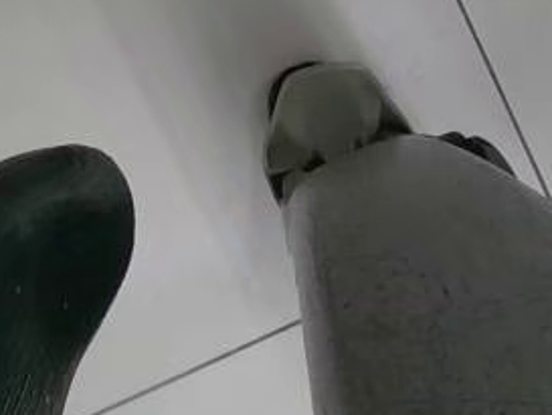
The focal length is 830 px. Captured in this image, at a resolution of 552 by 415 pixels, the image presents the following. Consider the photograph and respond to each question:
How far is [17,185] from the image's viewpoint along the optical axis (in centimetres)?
8.4

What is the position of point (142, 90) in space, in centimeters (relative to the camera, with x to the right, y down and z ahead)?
(-9.9, -8.8, 61.2)

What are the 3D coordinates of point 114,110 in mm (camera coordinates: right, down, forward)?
(-121, -73, 616)

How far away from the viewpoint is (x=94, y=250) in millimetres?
94

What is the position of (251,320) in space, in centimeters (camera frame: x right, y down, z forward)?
(-1.8, 8.5, 64.2)

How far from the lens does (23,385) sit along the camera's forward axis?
0.08 meters

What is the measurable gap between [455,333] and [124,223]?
0.06 metres

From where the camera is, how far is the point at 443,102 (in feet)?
2.00

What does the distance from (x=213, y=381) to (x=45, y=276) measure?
2.000 ft

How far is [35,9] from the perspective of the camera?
23.70 inches

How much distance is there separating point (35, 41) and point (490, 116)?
345mm

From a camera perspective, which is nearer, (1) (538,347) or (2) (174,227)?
(1) (538,347)

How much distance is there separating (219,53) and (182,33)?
0.03 m

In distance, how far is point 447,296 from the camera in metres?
0.14

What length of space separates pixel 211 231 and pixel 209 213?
1.4cm

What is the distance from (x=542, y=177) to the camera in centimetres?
61.5

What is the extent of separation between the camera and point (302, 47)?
601mm

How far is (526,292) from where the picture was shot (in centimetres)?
13.3

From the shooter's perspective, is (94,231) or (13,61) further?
(13,61)

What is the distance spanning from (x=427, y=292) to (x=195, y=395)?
1.834 ft
